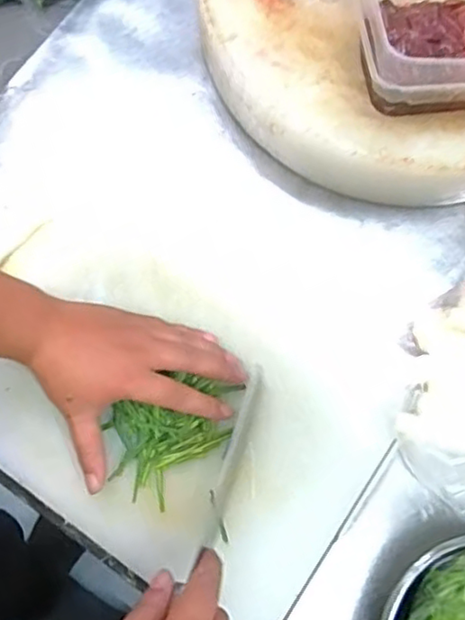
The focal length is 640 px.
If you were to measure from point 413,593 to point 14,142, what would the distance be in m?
0.525

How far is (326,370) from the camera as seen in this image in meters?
0.573

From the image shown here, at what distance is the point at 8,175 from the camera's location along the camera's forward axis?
0.607 metres

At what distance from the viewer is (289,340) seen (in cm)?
58.3

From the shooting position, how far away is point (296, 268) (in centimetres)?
60.9

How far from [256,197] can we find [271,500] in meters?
0.285

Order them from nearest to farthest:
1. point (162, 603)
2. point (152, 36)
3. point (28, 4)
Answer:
point (162, 603) < point (152, 36) < point (28, 4)

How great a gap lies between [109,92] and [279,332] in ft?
0.975

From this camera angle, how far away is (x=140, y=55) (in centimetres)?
64.6

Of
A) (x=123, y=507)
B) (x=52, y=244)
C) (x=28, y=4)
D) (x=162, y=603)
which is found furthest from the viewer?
(x=28, y=4)

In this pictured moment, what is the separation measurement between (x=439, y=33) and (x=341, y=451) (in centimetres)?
35.4

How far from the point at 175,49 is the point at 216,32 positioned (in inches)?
3.92

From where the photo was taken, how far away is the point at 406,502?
0.546 metres

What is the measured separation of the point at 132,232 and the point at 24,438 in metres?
0.208

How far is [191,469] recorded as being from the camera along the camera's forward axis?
0.536 meters

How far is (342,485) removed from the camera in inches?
21.19

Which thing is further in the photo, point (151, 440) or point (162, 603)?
point (151, 440)

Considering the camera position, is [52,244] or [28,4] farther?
[28,4]

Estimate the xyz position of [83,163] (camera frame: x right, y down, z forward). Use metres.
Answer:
(-0.145, -0.142, 0.614)

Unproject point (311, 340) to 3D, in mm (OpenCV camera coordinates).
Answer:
(71, 28, 583)

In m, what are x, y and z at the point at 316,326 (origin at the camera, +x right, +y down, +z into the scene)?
(0.077, 0.015, 0.588)

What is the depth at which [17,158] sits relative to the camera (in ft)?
1.997

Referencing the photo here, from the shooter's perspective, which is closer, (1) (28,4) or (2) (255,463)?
(2) (255,463)
